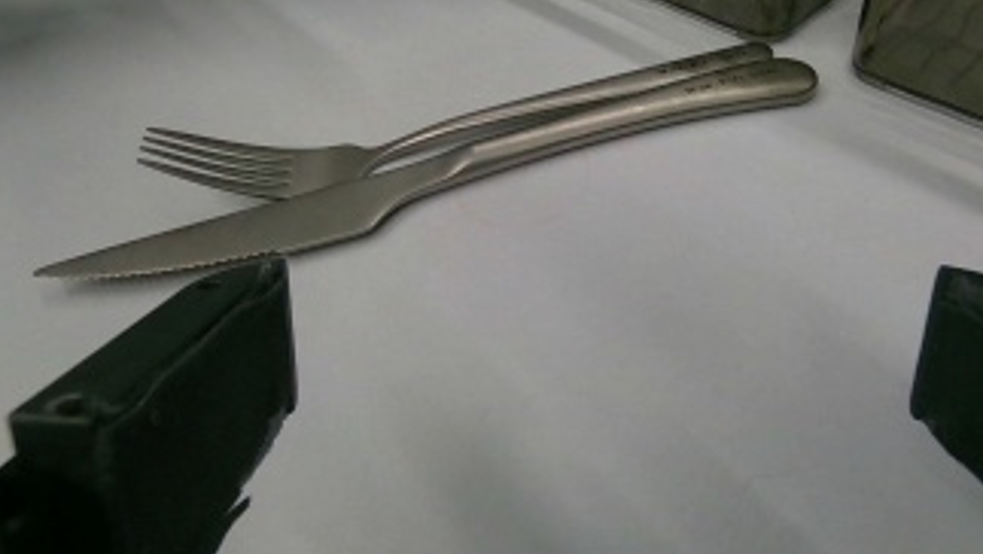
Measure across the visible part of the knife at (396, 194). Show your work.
Physical span: about 20.6 cm
Edges: (117, 276), (812, 73)
Span in the image = sqrt((812 - 117)^2 + (276 - 73)^2) = 724 px
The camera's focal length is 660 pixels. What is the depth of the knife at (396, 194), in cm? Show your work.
Distance from the camera = focal length * physical span / span in the image = 660 * 20.6 / 724 = 18.8 cm
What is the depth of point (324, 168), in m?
0.203
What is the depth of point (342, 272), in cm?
17.7
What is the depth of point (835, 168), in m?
0.174
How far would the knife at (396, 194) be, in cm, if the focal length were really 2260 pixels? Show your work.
Distance from the camera = focal length * physical span / span in the image = 2260 * 20.6 / 724 = 64.3 cm
